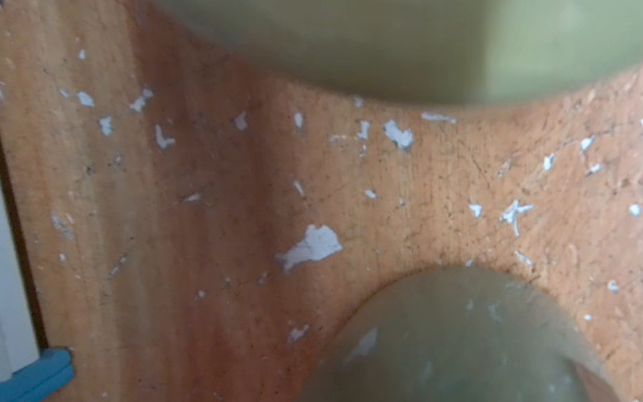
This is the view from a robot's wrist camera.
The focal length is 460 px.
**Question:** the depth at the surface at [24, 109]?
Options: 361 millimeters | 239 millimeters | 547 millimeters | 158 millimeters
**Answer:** 158 millimeters

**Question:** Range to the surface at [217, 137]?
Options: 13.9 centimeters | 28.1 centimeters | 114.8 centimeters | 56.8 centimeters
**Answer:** 13.9 centimeters

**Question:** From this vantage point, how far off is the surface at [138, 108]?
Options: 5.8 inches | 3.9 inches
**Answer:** 5.8 inches

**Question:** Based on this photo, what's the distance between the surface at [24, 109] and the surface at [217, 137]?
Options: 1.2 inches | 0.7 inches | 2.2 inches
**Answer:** 2.2 inches

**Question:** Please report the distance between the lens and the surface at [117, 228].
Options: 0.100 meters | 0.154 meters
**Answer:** 0.154 meters

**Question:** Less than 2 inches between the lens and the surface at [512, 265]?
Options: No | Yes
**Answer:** No

